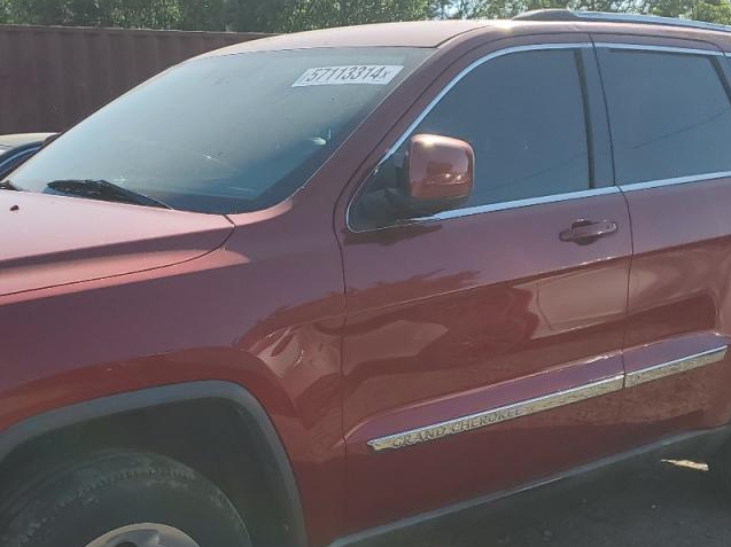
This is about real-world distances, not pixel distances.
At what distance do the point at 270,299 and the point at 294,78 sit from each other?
996 mm

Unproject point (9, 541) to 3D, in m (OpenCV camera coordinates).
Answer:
(-0.74, 0.56, 2.18)

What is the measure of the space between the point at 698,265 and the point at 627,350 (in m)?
0.46

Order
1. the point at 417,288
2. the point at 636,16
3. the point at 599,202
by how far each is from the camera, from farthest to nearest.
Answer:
the point at 636,16
the point at 599,202
the point at 417,288

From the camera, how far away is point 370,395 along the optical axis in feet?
9.24

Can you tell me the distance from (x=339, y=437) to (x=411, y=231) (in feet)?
1.89

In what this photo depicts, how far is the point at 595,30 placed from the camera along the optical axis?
380 centimetres

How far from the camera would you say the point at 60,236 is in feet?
8.31

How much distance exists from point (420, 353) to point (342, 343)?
0.27m

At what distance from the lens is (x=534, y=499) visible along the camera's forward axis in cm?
335

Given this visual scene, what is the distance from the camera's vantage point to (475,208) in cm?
315

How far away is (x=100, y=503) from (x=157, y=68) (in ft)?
36.5

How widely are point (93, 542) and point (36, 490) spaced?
176 millimetres

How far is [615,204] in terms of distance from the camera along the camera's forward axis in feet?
11.7

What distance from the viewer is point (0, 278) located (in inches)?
90.3

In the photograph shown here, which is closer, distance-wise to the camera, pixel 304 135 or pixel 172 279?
pixel 172 279

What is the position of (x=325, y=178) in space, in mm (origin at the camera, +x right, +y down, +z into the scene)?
(-106, -242, 2855)

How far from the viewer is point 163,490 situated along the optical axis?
240 cm

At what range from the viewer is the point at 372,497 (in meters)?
2.87

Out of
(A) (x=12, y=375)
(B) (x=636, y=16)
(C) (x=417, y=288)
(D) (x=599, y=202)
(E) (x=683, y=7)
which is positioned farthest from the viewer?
(E) (x=683, y=7)

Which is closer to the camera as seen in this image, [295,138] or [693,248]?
[295,138]

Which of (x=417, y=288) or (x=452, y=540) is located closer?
(x=417, y=288)

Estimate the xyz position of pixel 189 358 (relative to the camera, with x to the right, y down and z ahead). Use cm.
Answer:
(-39, 19, 244)
